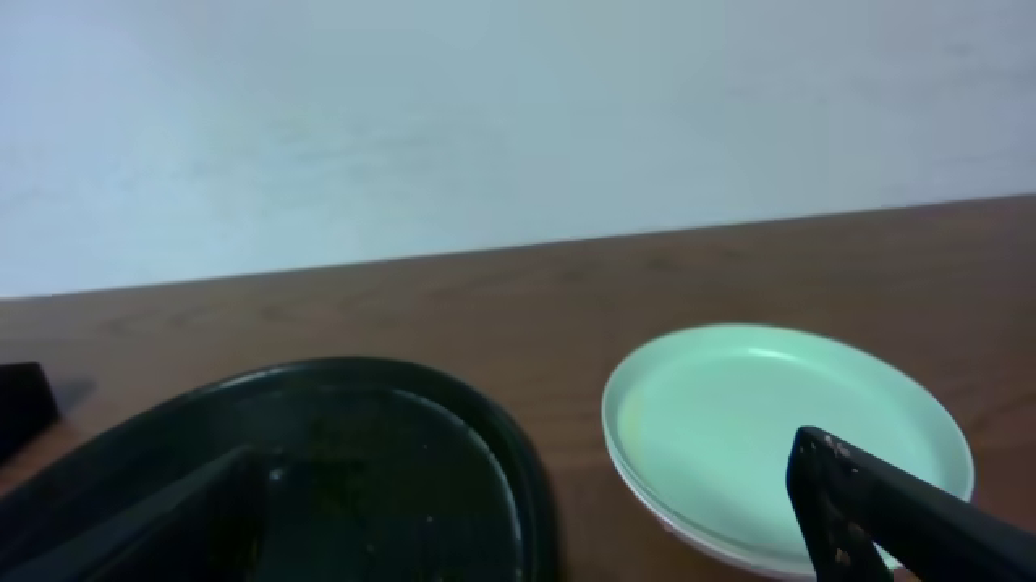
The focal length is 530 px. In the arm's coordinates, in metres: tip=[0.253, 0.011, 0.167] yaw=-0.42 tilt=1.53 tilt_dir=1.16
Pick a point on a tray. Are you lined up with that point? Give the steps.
Tray: pixel (350, 461)
Spot straight below the gripper: below the image
Gap right in the image: about -0.134 m
Gap up in the image: about 0.190 m
Image right, in the arm's axes = (cos(yaw), sin(yaw)) = (cos(-0.42), sin(-0.42)) = (0.913, -0.408)
Image up, in the arm's axes = (-sin(yaw), cos(yaw)) = (0.408, 0.913)
Move = gap right * image right + gap up * image up = -0.134 * (0.913, -0.408) + 0.190 * (0.408, 0.913) = (-0.045, 0.228) m
Target = tip + move = (0.253, 0.011) + (-0.045, 0.228) = (0.208, 0.239) m
Length of the move = sqrt((-0.045)^2 + 0.228^2) = 0.232 m
Lined up (within 0.02 m)? 0.232 >= 0.02, so no
